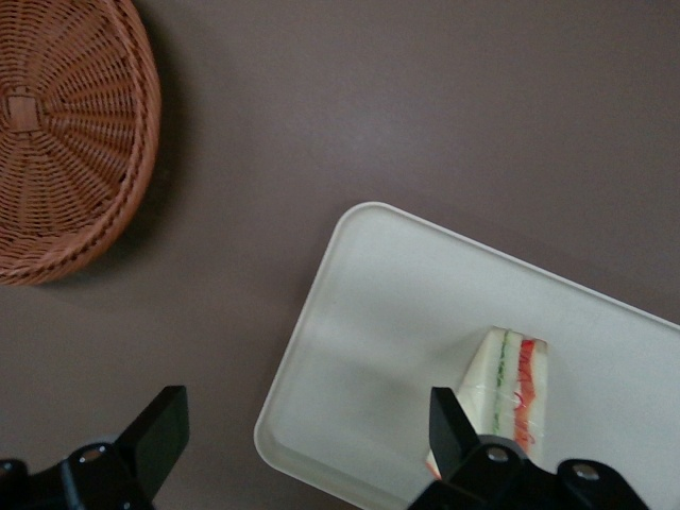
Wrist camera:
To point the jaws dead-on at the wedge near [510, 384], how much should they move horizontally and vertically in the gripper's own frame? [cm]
right 14.0 and down 6.6
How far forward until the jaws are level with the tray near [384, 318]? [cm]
19.5
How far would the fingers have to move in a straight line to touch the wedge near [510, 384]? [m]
0.208
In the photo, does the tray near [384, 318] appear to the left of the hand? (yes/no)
No.
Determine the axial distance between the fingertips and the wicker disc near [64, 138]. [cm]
22.5
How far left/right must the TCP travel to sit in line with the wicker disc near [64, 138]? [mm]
left 234
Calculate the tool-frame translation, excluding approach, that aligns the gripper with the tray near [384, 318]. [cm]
right 4.9 and down 3.1
